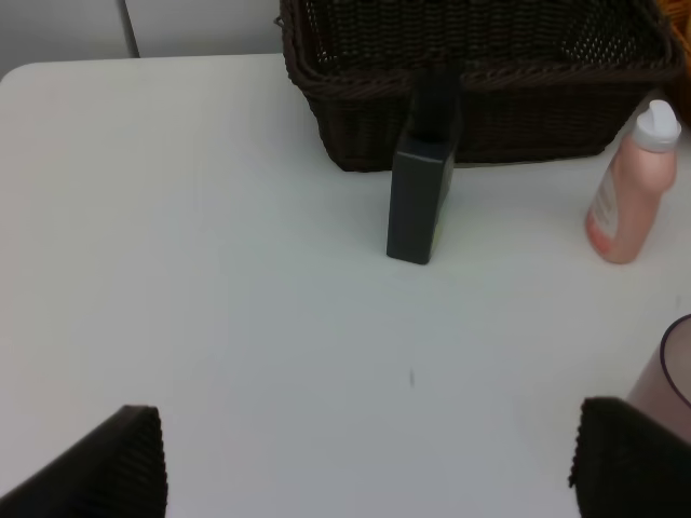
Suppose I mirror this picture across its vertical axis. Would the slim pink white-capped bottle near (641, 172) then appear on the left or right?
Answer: Left.
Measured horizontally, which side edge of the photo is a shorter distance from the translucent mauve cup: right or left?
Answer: Right.
